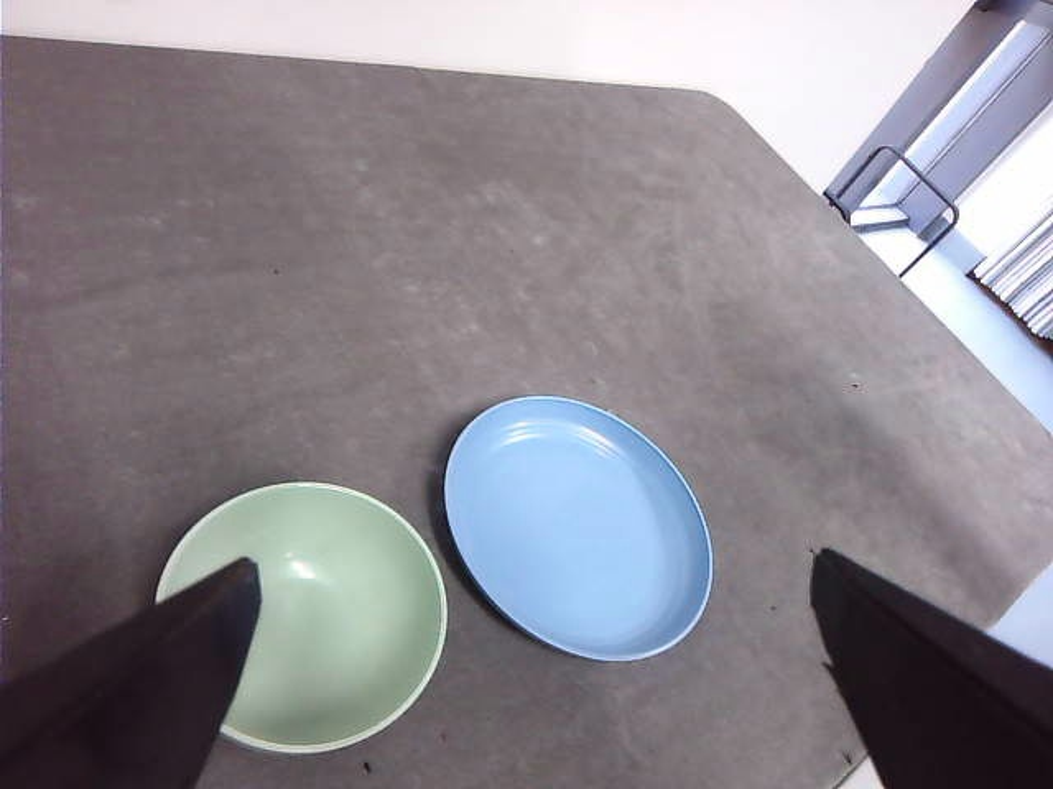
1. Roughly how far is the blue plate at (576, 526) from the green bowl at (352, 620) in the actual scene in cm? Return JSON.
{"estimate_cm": 17.2}
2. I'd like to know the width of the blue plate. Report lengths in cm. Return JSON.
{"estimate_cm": 20.0}
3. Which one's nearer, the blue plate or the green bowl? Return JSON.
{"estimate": "green bowl"}
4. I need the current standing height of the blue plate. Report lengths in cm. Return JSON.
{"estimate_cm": 2.1}
